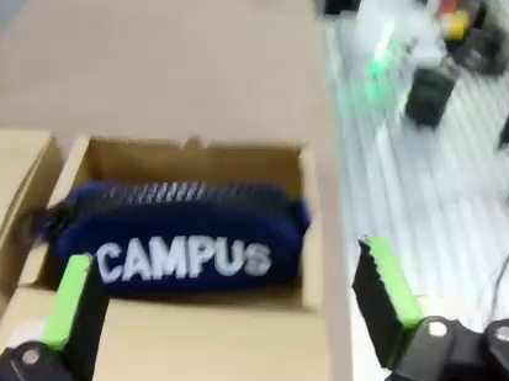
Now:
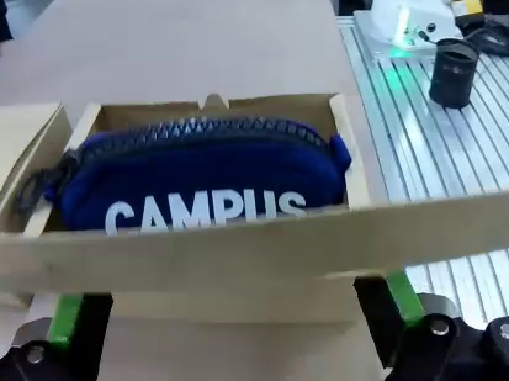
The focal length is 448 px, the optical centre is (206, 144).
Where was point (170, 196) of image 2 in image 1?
[152, 239]
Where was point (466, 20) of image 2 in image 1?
[451, 35]
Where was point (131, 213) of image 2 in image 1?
[117, 253]
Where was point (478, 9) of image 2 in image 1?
[465, 23]
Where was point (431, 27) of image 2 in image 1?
[415, 40]
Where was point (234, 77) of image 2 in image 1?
[216, 97]
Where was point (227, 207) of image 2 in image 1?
[200, 251]
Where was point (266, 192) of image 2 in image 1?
[237, 241]
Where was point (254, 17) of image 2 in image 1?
[240, 29]
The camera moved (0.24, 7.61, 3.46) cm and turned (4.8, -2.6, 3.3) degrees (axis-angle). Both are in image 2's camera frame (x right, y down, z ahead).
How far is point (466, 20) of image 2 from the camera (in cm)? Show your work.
Match in image 1: (451, 35)
Lens distortion: too large to triangulate
Estimated depth ≈ 87.6 cm
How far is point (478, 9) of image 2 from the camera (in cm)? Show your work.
Match in image 1: (465, 23)
Lens distortion: too large to triangulate
Estimated depth ≈ 87.0 cm
